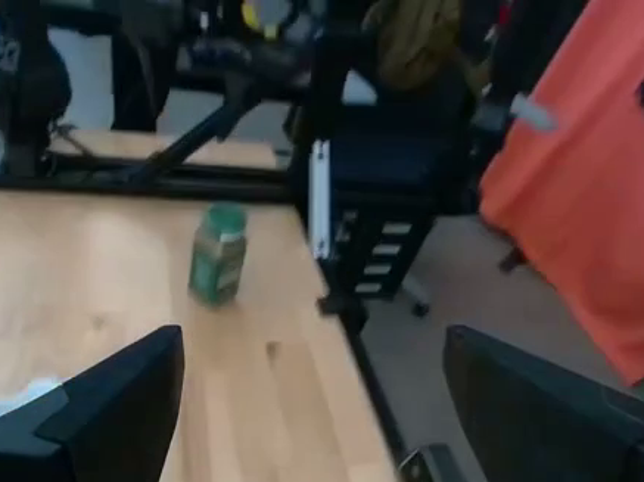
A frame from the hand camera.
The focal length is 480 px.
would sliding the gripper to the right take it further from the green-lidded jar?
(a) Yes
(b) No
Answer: a
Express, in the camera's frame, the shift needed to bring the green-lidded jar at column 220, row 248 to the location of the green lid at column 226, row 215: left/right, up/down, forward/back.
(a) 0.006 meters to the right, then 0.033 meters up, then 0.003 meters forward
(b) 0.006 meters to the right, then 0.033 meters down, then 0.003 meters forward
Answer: a
